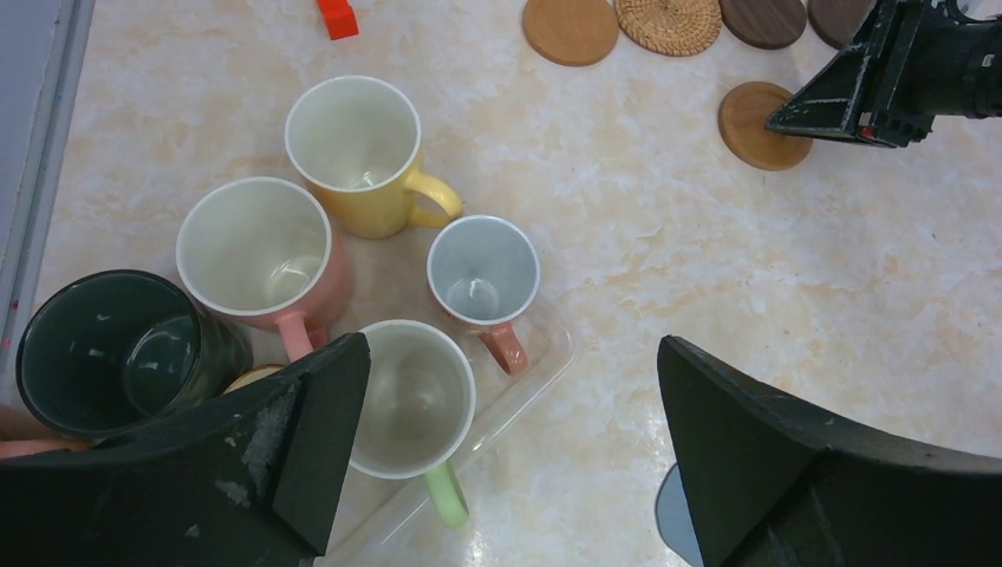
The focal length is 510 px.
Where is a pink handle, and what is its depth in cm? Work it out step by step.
Pixel: (499, 339)
Opposite edges: (493, 328), (518, 374)
Size in pixels = √((518 − 493)² + (374 − 328)²) = 52 px
Real size ≈ 3.2 cm
Depth = focal length × real size / size in pixels = 510 × 3.2 / 52 = 31.4 cm
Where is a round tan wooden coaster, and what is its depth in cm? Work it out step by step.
Pixel: (770, 150)
Opposite edges: (742, 85), (781, 169)
Size in pixels = √((781 − 742)² + (169 − 85)²) = 93 px
Real size ≈ 8.7 cm
Depth = focal length × real size / size in pixels = 510 × 8.7 / 93 = 47.7 cm
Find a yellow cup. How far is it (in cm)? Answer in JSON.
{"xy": [352, 123], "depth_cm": 35.0}
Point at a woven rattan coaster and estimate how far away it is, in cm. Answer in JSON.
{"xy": [672, 26], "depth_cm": 48.2}
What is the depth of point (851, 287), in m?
0.430
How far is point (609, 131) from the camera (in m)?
0.447
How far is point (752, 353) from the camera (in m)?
0.404
